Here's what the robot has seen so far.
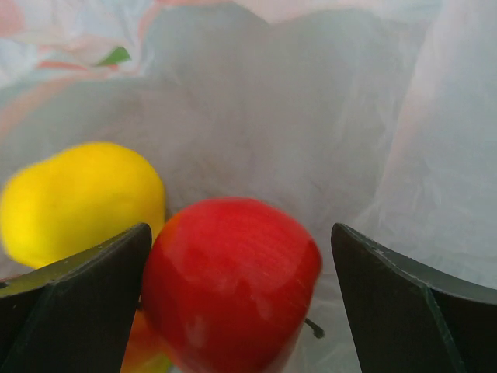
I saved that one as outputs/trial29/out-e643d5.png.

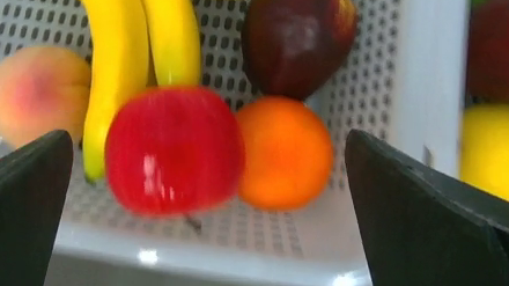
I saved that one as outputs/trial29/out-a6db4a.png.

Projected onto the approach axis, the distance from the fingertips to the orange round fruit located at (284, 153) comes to 2.5 inches.
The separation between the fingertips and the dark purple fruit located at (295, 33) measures 6.1 inches.
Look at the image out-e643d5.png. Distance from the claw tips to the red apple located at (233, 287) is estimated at 1.9 inches.
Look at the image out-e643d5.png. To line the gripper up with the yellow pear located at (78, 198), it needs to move 2.9 inches to the left.
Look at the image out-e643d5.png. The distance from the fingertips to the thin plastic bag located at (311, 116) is 3.9 inches.
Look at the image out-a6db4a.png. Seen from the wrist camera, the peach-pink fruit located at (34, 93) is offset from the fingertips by 4.4 inches to the left.
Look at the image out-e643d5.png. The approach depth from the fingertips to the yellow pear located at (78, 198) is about 0.2 inches.
